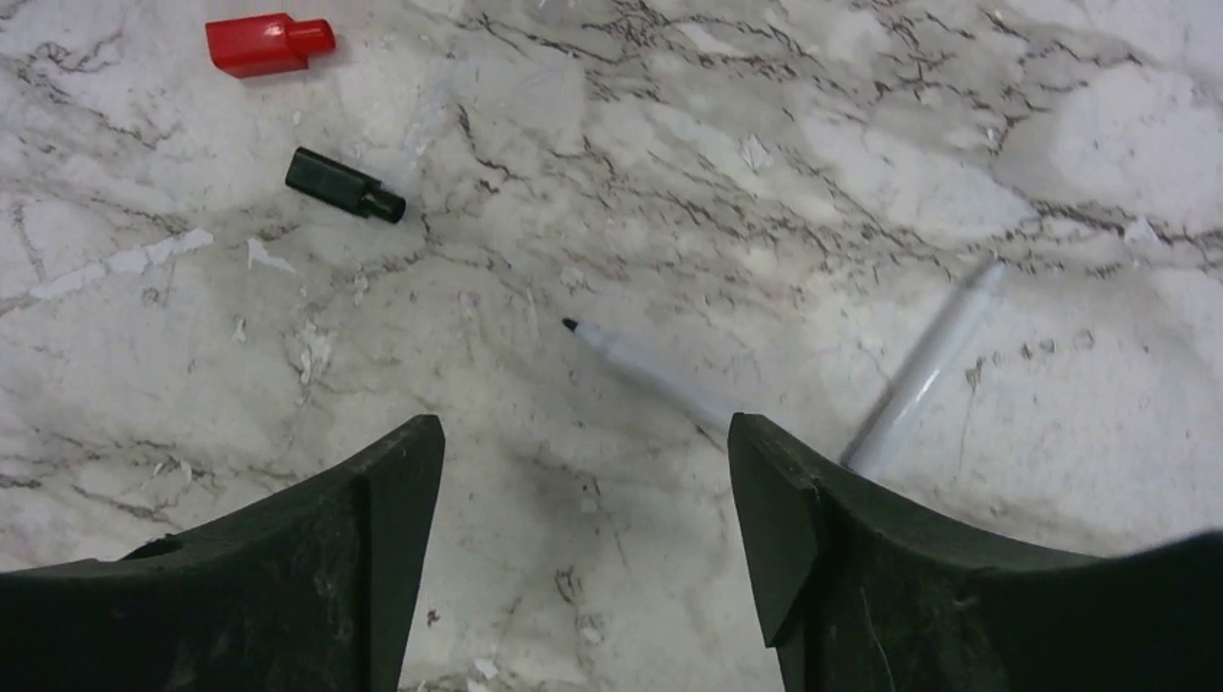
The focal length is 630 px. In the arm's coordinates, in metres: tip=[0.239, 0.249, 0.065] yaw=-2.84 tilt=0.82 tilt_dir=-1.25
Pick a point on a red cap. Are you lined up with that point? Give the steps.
Red cap: at (266, 43)
Where the gripper would land if it went straight down: (597, 398)
Error right in the picture ~ -0.095 m
Error up in the picture ~ 0.107 m
Picture right, in the arm's axes = (cos(yaw), sin(yaw)) = (cos(-2.84), sin(-2.84)) = (-0.955, -0.297)
Picture up, in the arm's axes = (-sin(yaw), cos(yaw)) = (0.297, -0.955)
Move = error right * picture right + error up * picture up = -0.095 * (-0.955, -0.297) + 0.107 * (0.297, -0.955) = (0.123, -0.074) m
Goal = tip + move = (0.239, 0.249) + (0.123, -0.074) = (0.362, 0.175) m
Distance to move = sqrt(0.123**2 + (-0.074)**2) = 0.144 m
Lined up (within 0.02 m)? 0.144 >= 0.02, so no
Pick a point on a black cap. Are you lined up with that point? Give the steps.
Black cap: at (320, 176)
Where the gripper would land if it went straight down: (597, 398)
Error right in the picture ~ -0.080 m
Error up in the picture ~ 0.069 m
Picture right, in the arm's axes = (cos(yaw), sin(yaw)) = (cos(-2.84), sin(-2.84)) = (-0.955, -0.297)
Picture up, in the arm's axes = (-sin(yaw), cos(yaw)) = (0.297, -0.955)
Move = error right * picture right + error up * picture up = -0.080 * (-0.955, -0.297) + 0.069 * (0.297, -0.955) = (0.097, -0.042) m
Goal = tip + move = (0.239, 0.249) + (0.097, -0.042) = (0.336, 0.207) m
Distance to move = sqrt(0.097**2 + (-0.042)**2) = 0.106 m
Lined up (within 0.02 m)? 0.106 >= 0.02, so no
